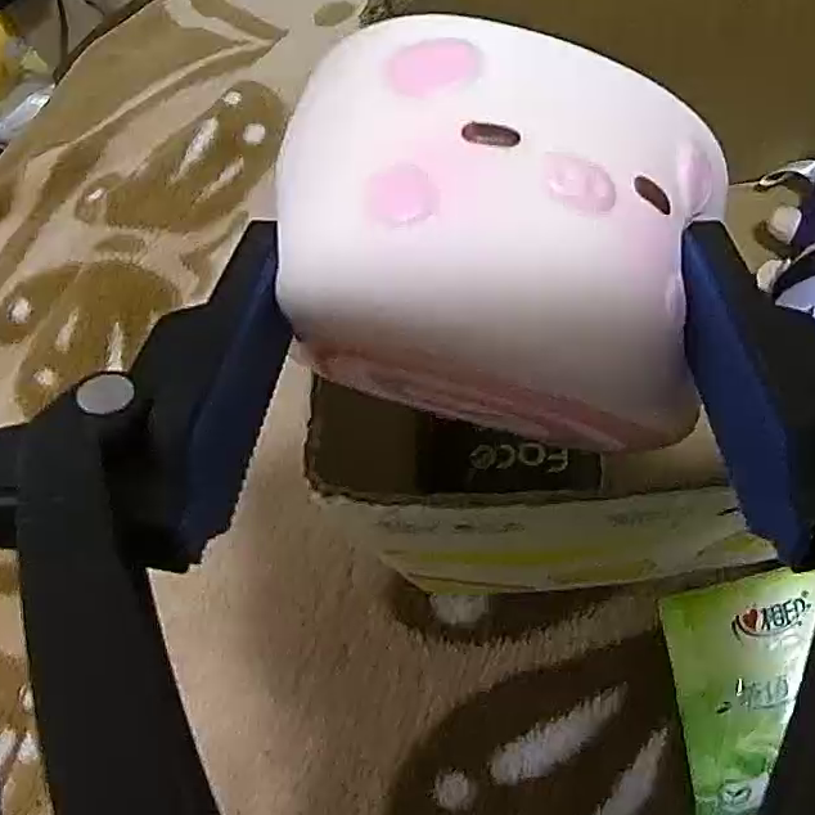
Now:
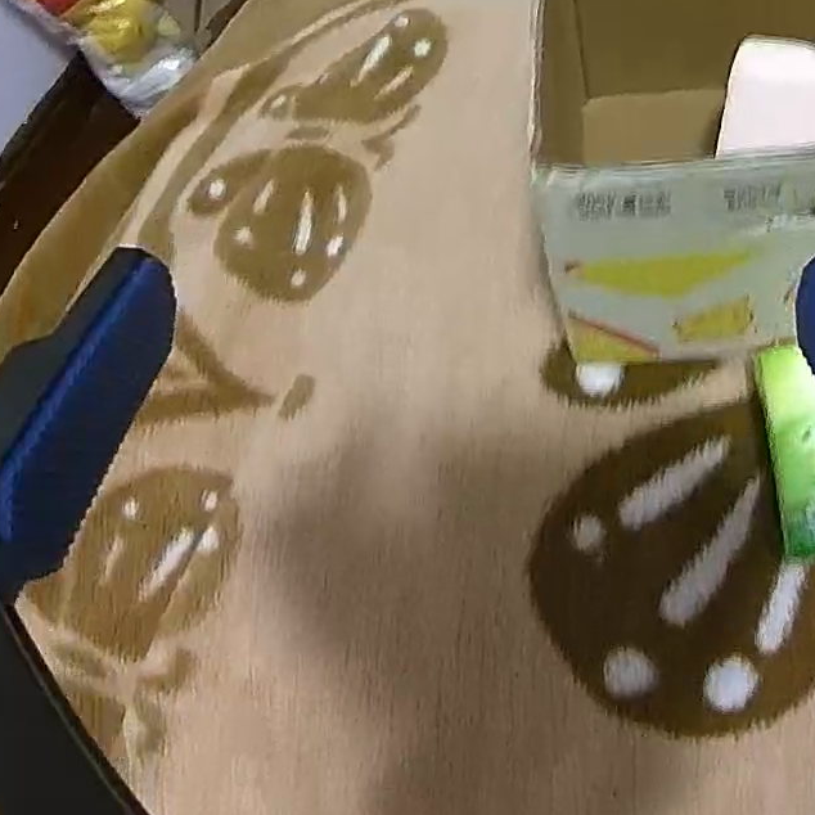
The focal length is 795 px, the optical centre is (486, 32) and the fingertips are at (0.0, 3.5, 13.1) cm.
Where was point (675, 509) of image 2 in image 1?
[560, 767]
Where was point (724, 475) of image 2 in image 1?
[620, 730]
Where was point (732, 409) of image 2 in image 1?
[629, 651]
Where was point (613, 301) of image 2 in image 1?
[463, 568]
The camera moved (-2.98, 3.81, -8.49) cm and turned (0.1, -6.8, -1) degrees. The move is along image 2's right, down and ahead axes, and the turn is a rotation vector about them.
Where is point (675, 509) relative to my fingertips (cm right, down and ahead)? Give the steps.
In image 1: (560, 767)
Lens distortion: too large to triangulate
Depth ~ 22.3 cm
Right of the camera ~ 6.3 cm
Down from the camera ~ 15.8 cm
Offset = (right, down, depth) - fingertips = (6.3, 15.8, 22.3) - (0.0, 3.5, 13.1) = (6.3, 12.3, 9.2) cm
Would the fingertips close on that exact spot? no
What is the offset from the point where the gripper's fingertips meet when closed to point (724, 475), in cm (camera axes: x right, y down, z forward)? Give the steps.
In image 1: (620, 730)
Lens distortion: too large to triangulate
Depth ~ 22.8 cm
Right of the camera ~ 8.0 cm
Down from the camera ~ 14.9 cm
Offset = (right, down, depth) - fingertips = (8.0, 14.9, 22.8) - (0.0, 3.5, 13.1) = (8.0, 11.4, 9.7) cm
Would the fingertips close on that exact spot? no
